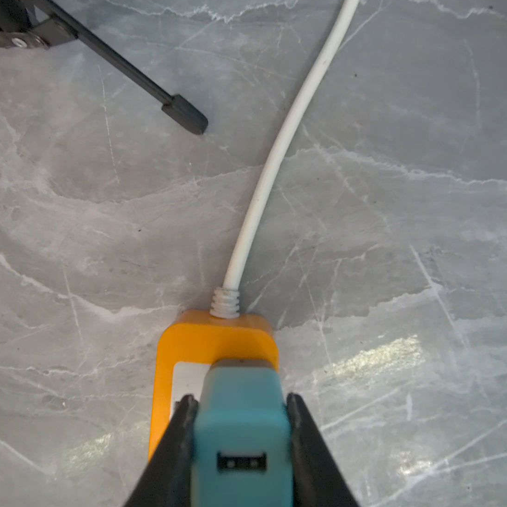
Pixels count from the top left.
the tripod @ <7, 3> horizontal side vs hand:
left
distance from camera to the tripod @ <7, 3>:
0.137 metres
vertical end effector jog to the tripod @ <7, 3> in wrist frame:
up by 0.112 metres
